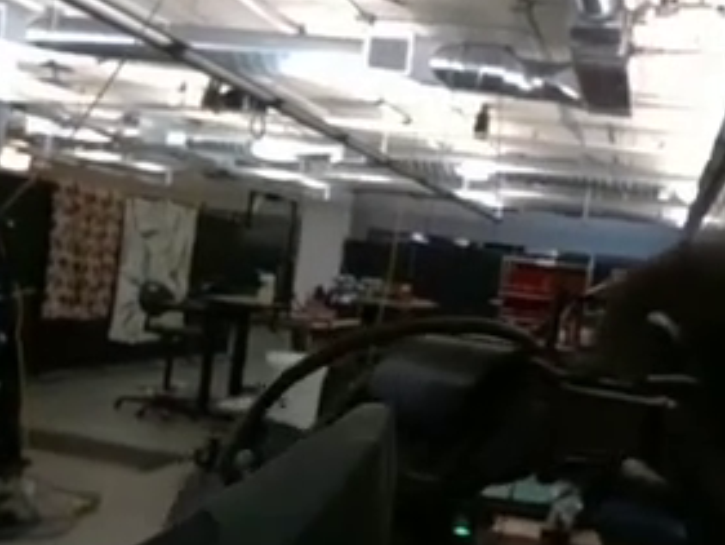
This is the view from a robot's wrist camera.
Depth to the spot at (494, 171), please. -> 17.8 ft
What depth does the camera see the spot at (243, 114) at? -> 19.0 ft
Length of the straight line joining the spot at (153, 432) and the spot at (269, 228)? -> 5.0 ft
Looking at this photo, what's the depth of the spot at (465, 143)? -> 17.9 ft
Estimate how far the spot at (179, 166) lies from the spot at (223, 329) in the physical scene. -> 3.8 ft
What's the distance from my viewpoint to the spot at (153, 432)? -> 18.8 ft
